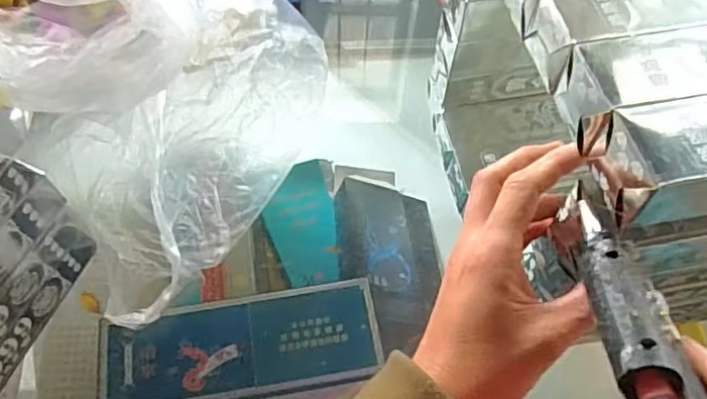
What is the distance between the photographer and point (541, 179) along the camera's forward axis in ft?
1.012

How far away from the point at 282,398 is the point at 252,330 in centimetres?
7.1

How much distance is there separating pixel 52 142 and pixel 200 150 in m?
0.138

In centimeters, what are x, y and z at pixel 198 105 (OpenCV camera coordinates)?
(-15.3, -9.3, 57.8)

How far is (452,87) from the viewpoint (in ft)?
1.712

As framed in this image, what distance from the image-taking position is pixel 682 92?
0.922 feet

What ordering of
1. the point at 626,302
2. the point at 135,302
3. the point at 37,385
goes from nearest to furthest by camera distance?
1. the point at 626,302
2. the point at 135,302
3. the point at 37,385

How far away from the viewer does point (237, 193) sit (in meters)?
0.541

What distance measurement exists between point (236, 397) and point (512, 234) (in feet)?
1.273

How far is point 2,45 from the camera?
0.454 metres

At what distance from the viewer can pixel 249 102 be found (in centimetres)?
58.2

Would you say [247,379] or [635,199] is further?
[247,379]

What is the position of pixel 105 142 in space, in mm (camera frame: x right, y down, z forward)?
(-235, -54, 557)

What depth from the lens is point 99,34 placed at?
51.2 cm

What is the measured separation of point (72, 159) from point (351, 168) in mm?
364

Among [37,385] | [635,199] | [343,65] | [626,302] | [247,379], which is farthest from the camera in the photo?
[343,65]

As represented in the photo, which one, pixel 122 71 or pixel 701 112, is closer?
pixel 701 112

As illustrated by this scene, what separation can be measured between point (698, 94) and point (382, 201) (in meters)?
0.493

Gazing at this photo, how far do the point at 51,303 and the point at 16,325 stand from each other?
0.113 ft

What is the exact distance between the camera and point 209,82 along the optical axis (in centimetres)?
58.8

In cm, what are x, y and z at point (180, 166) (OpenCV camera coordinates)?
(-16.1, -3.2, 55.0)

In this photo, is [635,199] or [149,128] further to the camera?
[149,128]

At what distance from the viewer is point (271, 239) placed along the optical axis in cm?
72.8
